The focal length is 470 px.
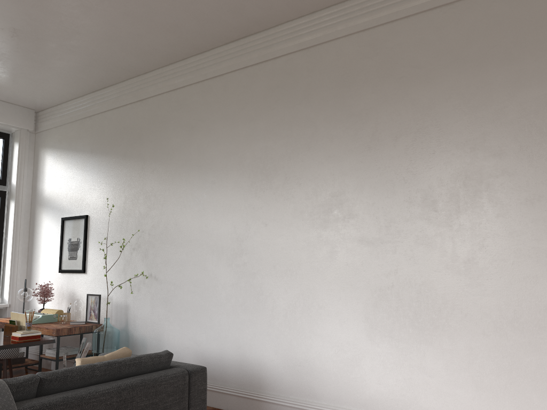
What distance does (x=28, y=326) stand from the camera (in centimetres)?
470

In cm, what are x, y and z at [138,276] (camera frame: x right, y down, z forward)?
(-164, 75, 575)

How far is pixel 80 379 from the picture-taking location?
318 cm

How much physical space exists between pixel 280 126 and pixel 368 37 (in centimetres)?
120

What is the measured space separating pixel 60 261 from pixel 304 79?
4.56 m

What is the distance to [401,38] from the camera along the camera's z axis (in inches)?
164

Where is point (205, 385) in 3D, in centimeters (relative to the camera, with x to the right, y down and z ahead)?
(-56, 140, 389)

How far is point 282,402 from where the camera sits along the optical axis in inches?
178

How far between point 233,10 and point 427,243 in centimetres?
292

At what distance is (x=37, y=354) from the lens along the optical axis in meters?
7.08

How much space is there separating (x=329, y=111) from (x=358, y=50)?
61 cm

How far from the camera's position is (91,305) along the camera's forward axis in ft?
20.1

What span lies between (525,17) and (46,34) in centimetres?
471

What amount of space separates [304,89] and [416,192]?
1.59 metres

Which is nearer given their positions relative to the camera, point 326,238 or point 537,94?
point 537,94

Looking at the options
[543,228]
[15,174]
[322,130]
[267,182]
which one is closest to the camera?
[543,228]

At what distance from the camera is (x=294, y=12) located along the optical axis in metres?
4.72

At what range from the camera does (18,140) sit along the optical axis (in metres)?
7.57

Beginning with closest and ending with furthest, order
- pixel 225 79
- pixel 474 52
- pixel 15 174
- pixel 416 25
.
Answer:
pixel 474 52 → pixel 416 25 → pixel 225 79 → pixel 15 174

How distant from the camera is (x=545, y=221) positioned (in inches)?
134

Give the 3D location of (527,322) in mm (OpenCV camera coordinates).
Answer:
(1822, 771, 3398)

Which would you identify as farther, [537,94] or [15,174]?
[15,174]
